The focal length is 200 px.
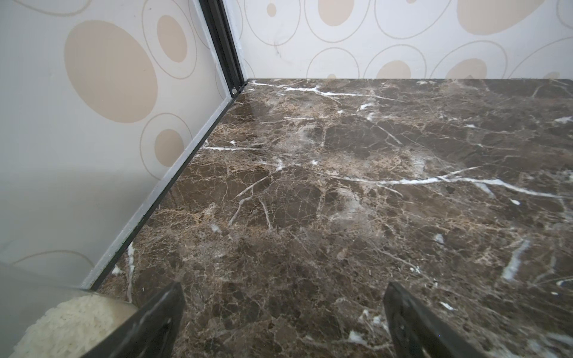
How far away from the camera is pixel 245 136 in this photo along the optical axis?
0.974 feet

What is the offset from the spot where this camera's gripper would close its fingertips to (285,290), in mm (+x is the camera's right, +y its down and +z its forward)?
(1, 35, 68)

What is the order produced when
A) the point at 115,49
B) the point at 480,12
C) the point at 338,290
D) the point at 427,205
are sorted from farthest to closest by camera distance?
the point at 480,12
the point at 115,49
the point at 427,205
the point at 338,290

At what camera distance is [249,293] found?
0.17 m

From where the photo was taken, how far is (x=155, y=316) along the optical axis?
7.4 centimetres

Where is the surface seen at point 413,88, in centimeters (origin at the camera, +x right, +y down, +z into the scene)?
(20.3, -13.3, 31.3)

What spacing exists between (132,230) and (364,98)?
0.39 metres

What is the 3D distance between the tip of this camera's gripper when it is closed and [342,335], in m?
0.08

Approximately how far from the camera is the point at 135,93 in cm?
27.0

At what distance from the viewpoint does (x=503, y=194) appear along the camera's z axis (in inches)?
7.37

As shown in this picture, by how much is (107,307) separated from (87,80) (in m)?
0.22

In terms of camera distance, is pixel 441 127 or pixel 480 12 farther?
pixel 480 12

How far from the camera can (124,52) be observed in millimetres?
252

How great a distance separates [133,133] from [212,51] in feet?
0.76

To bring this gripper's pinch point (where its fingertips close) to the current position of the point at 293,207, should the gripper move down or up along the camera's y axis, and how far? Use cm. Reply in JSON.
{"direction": "up", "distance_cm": 2.3}

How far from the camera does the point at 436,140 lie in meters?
0.24

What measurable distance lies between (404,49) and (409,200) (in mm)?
282

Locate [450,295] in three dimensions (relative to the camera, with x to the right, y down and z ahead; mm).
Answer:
(122, 80, 146)

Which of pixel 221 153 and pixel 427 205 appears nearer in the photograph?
pixel 427 205

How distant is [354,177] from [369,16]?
274 millimetres

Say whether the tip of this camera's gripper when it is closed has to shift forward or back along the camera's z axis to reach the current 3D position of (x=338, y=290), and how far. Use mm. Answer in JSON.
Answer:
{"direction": "forward", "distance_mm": 63}

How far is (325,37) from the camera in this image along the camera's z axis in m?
0.36

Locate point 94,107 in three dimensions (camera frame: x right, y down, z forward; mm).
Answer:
(-217, -77, 229)

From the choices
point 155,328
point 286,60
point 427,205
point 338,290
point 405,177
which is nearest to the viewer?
point 155,328

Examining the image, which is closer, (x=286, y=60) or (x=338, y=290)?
(x=338, y=290)

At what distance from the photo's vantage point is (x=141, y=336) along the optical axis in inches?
2.65

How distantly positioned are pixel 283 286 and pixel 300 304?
0.02m
